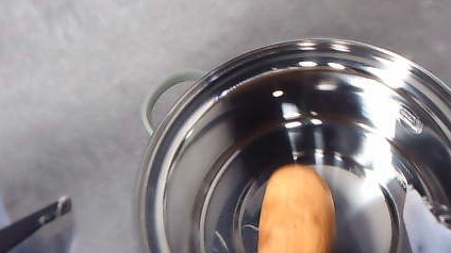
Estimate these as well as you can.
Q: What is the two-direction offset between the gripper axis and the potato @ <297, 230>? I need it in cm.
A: 3.7 right; 12.0 down
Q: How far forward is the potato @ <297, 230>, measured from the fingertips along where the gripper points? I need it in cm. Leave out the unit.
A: 16.6
